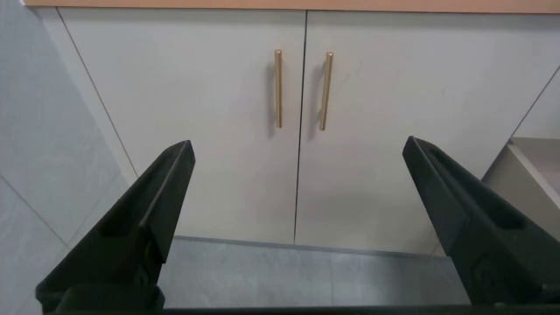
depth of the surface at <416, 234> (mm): 736
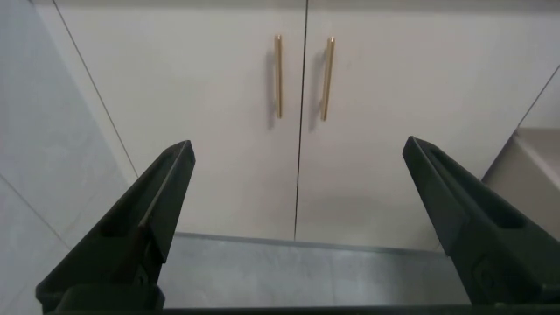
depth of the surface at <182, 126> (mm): 566
